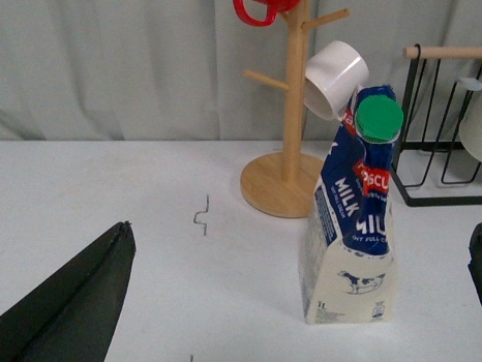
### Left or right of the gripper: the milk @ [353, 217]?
right

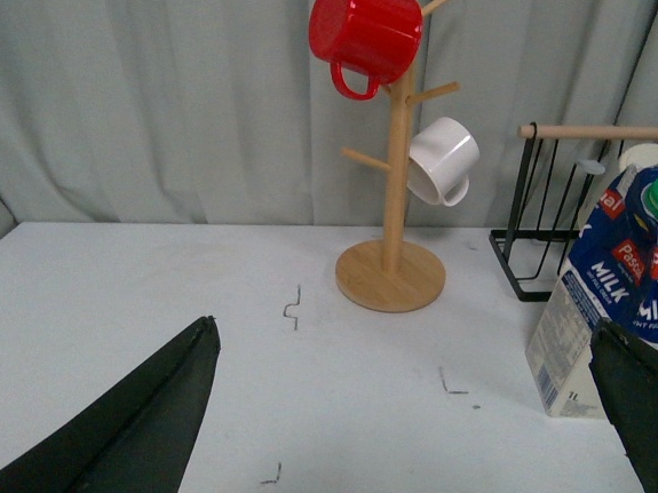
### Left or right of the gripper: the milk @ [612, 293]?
right

